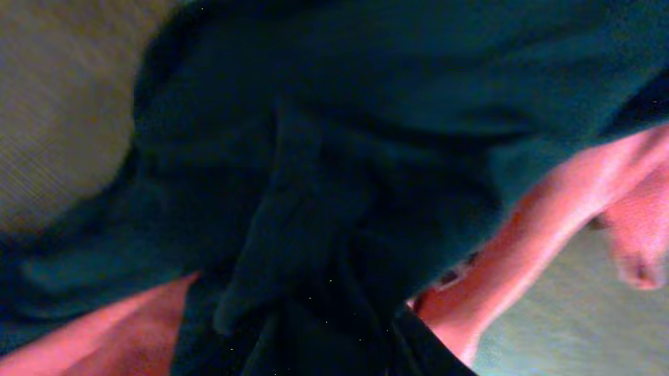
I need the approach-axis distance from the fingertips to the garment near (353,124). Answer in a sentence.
Only counting the approach direction, the garment near (353,124) is forward of the fingertip plane by 0.055 metres.
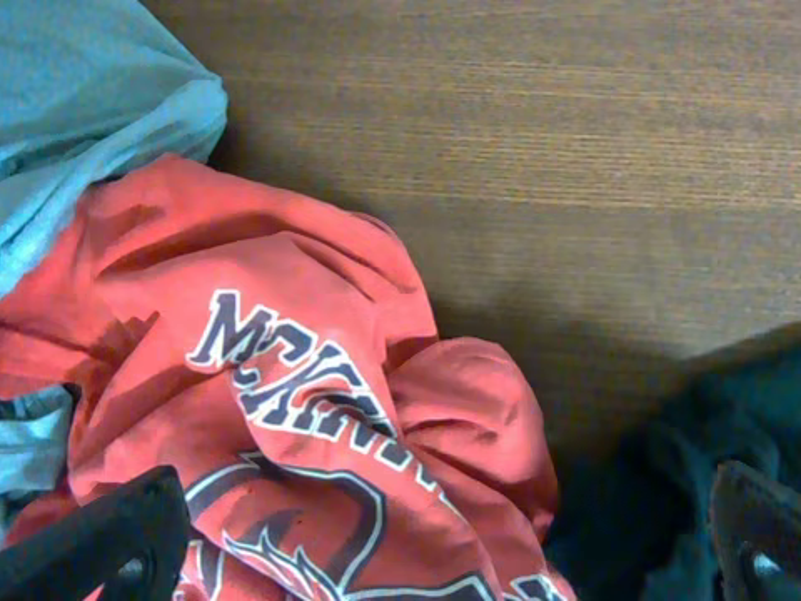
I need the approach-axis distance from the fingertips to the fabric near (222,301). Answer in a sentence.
Only counting the approach direction, the fabric near (222,301) is forward of the fingertip plane by 0.107 metres.
